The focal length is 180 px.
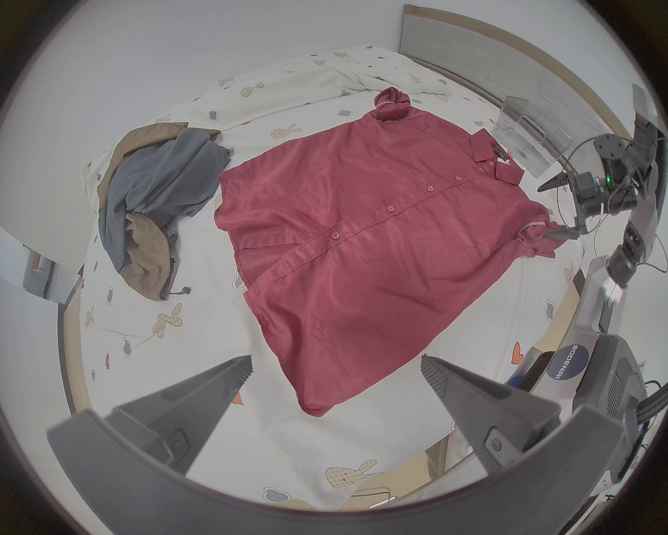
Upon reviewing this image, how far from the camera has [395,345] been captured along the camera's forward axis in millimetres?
205

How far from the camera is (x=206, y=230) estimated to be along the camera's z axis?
0.992 ft

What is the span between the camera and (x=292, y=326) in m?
0.217

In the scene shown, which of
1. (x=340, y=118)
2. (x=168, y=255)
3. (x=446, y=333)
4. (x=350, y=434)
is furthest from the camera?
(x=340, y=118)

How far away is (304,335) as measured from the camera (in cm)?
22.5

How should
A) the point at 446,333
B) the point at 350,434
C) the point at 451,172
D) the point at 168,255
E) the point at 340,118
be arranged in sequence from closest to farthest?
1. the point at 350,434
2. the point at 446,333
3. the point at 168,255
4. the point at 451,172
5. the point at 340,118

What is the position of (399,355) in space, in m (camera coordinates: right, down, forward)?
(0.080, 0.107, 0.201)

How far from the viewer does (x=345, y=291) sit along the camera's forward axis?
0.242 metres

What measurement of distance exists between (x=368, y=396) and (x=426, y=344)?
3.91 inches

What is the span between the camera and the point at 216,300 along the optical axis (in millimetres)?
254

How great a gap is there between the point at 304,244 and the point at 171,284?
0.894 ft

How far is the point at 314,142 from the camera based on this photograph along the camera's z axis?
0.332m

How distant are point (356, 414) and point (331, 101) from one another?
30.17 inches

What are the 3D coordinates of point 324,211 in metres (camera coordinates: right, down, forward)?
(-0.015, -0.091, 0.286)

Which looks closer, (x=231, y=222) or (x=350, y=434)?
(x=350, y=434)

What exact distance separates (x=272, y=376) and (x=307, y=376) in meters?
0.053

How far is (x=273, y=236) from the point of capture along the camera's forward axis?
27.2 cm

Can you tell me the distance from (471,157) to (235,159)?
586 mm

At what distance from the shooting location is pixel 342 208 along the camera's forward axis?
0.289m

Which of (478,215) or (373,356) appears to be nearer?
(373,356)

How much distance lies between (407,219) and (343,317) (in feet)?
0.605

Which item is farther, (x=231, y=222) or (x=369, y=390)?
(x=231, y=222)

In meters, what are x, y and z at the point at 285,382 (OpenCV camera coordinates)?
(-0.064, 0.151, 0.209)
